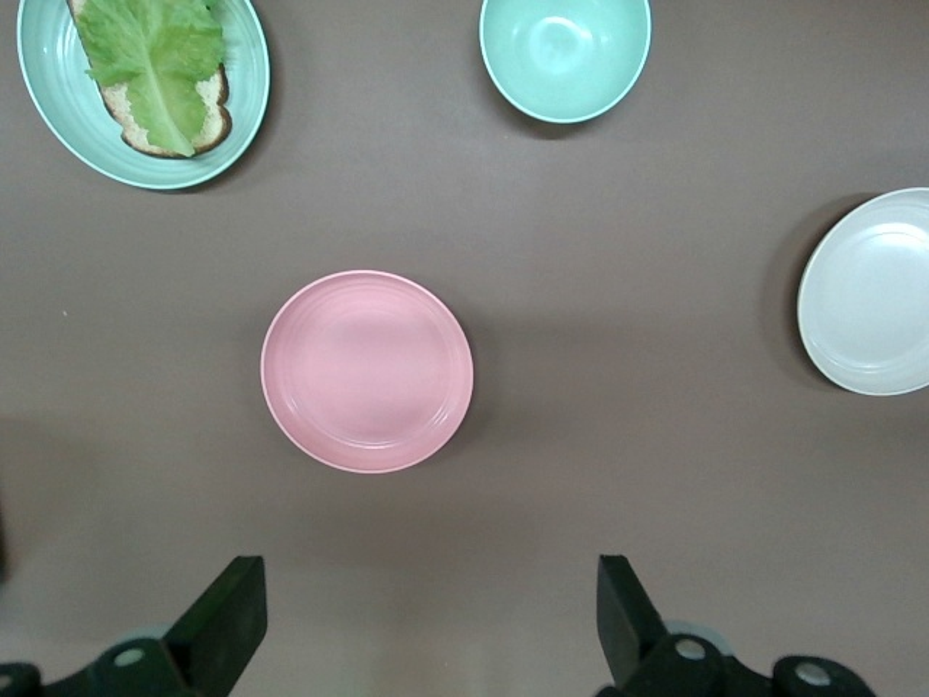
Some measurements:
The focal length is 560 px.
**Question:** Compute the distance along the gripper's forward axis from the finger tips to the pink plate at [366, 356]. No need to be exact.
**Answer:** 15 inches ahead.

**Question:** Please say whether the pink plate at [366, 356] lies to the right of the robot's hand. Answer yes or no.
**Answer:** No.

